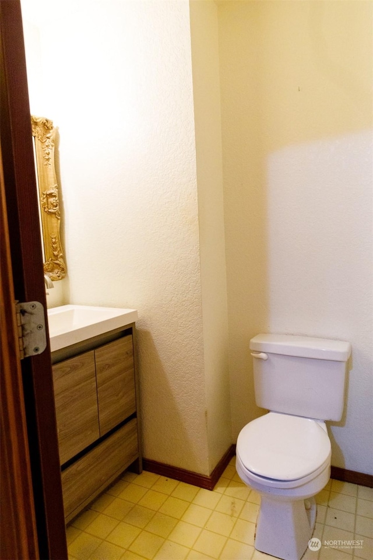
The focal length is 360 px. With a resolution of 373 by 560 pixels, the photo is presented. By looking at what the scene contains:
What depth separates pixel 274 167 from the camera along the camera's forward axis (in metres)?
1.79

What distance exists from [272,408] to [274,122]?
4.57 ft

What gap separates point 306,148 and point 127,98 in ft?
2.96

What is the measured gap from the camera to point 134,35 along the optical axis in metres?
1.70

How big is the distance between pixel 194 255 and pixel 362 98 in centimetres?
101

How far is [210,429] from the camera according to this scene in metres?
1.78

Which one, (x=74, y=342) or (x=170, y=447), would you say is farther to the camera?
(x=170, y=447)

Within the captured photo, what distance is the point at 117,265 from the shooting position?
1914 millimetres

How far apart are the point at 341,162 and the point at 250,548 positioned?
167cm

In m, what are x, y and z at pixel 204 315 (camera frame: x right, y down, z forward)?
(0.08, 0.17, 1.71)

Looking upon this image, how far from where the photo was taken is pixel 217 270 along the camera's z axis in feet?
6.10

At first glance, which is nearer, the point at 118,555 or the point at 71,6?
the point at 118,555

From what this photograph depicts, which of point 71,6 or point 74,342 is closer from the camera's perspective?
point 74,342

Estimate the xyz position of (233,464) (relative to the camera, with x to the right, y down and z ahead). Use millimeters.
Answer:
(259, 1006, 1964)

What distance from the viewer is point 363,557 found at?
53.3 inches

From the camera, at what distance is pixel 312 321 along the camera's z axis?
1774 mm

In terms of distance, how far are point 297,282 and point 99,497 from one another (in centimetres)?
143

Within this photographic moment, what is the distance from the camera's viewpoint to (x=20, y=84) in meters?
0.61

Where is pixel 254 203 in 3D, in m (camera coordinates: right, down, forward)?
(0.35, -0.39, 1.85)

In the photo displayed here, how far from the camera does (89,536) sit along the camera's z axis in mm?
1508

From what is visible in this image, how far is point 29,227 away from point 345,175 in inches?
58.1
